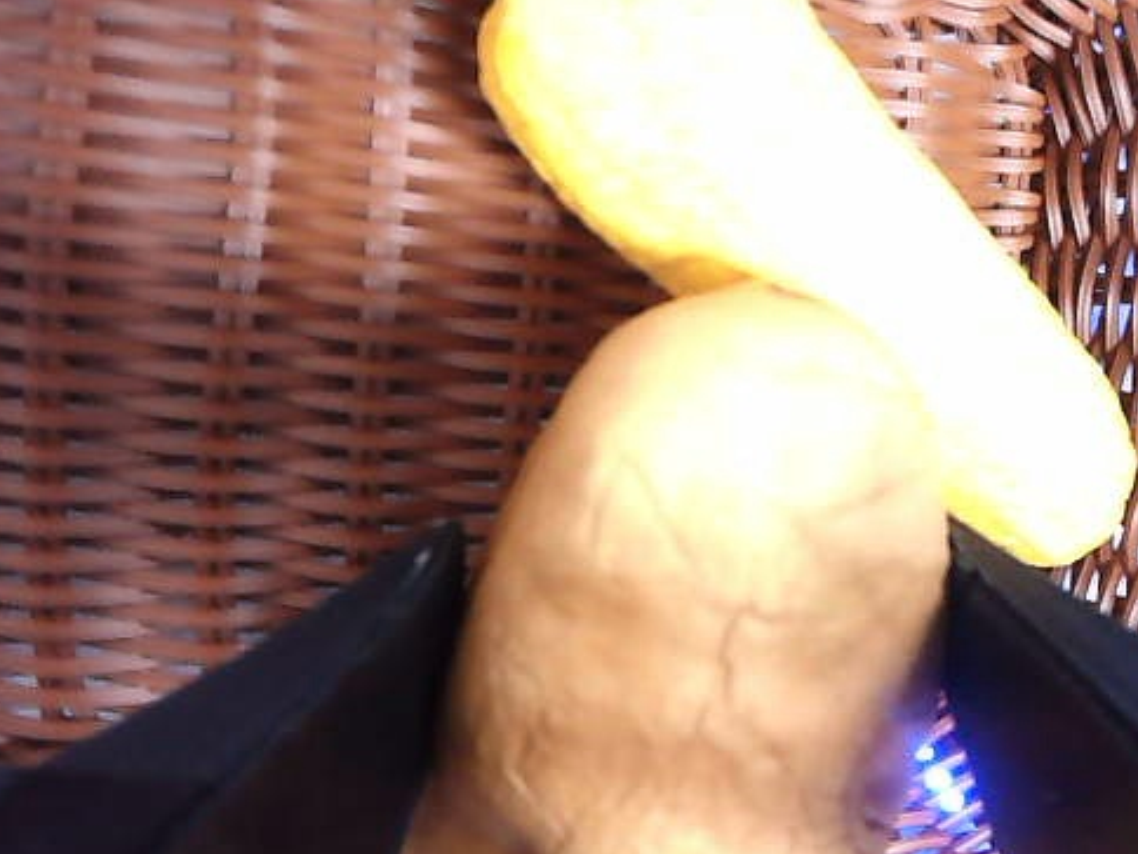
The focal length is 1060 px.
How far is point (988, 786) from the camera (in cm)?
11.6
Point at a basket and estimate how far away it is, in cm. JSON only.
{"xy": [266, 311], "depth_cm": 18.0}
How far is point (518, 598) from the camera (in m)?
0.115
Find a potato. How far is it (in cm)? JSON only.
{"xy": [694, 655], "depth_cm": 10.8}
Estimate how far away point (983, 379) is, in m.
0.170
